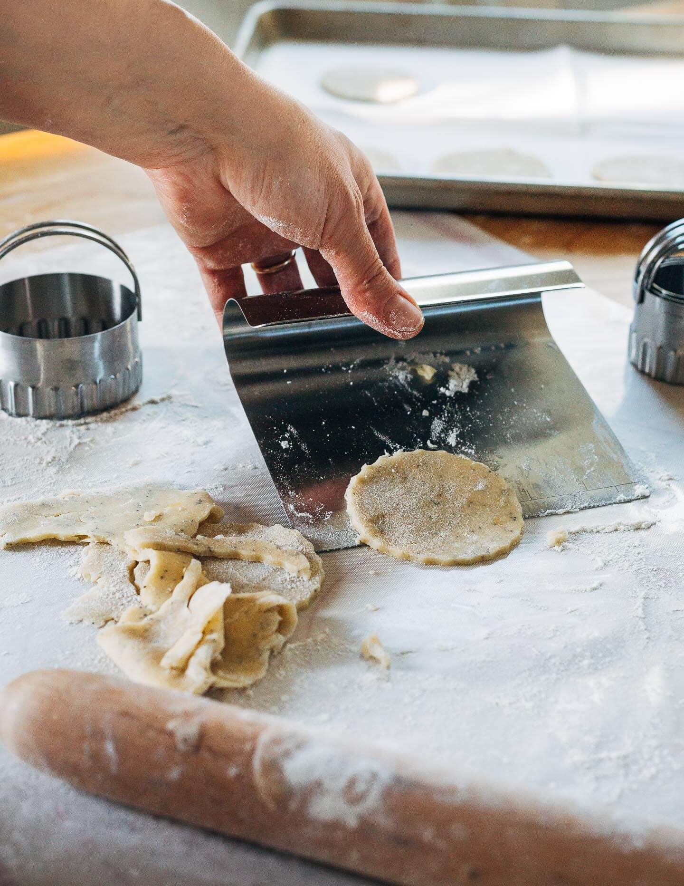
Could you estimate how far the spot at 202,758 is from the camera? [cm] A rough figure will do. Around 40 centimetres.
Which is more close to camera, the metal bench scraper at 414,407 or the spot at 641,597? The spot at 641,597.
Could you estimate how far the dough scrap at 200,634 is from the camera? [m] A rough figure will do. Around 0.45 metres.
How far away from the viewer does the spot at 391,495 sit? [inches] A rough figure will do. Around 21 inches.
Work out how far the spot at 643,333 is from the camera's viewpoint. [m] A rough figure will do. Around 0.63 metres.
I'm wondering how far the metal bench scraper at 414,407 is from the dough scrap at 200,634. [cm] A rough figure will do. Around 17 centimetres.
